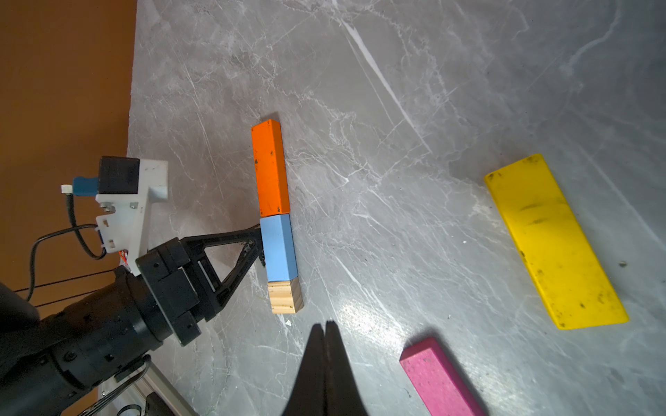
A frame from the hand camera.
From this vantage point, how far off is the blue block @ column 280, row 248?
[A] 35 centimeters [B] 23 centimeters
B
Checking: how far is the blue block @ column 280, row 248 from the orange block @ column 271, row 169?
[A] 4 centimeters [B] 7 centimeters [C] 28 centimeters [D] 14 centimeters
B
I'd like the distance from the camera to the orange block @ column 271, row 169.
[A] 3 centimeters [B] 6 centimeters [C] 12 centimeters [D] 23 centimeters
D
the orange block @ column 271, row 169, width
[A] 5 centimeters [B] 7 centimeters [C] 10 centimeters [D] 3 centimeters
D
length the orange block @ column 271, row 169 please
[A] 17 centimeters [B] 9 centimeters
B
